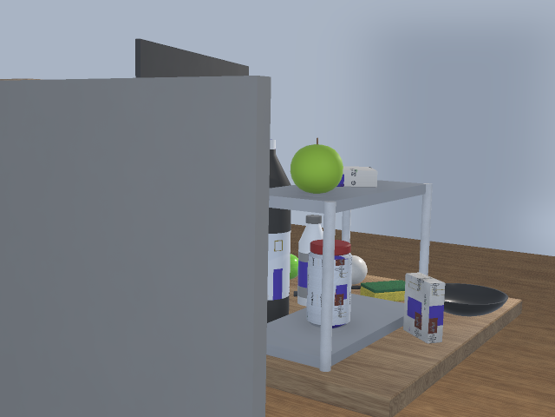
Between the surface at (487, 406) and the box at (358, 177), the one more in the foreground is the box at (358, 177).
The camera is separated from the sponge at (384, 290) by 4.4 ft.
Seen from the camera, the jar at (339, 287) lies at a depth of 3.6 ft.
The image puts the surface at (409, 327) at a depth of 3.8 ft.
